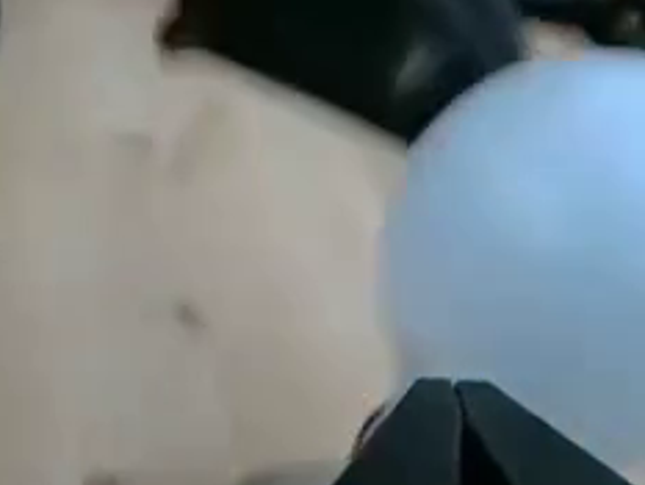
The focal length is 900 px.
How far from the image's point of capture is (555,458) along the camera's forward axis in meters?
0.079

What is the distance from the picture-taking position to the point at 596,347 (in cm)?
11.6

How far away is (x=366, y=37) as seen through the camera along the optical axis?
17.0 centimetres

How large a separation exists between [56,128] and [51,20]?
0.084 m

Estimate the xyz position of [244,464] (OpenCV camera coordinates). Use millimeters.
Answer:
(-21, 60, 242)

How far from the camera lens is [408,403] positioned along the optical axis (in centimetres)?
9.4

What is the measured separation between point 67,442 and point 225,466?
0.041m

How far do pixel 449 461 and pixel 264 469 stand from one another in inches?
6.73

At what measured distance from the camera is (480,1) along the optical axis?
0.618 ft

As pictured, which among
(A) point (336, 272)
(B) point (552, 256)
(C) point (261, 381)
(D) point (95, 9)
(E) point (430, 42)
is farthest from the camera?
(D) point (95, 9)

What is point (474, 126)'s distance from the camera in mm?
125

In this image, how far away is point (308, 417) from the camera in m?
0.261

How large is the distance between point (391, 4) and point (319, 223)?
17.5cm

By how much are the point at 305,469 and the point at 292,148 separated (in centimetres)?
16.1

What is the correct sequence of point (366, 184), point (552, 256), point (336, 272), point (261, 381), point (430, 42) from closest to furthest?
point (552, 256) < point (430, 42) < point (261, 381) < point (336, 272) < point (366, 184)

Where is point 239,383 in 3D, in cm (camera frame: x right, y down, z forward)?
(-2.4, 4.2, 26.3)

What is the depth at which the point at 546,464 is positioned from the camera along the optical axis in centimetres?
7.7

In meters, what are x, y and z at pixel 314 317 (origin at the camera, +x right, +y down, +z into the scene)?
(-0.002, 0.025, 0.294)

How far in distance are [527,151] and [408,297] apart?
0.027 meters

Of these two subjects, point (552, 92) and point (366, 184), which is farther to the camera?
point (366, 184)

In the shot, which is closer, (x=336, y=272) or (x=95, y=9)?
(x=336, y=272)

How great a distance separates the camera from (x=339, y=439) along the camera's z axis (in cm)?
25.7

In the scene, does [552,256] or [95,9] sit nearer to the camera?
[552,256]
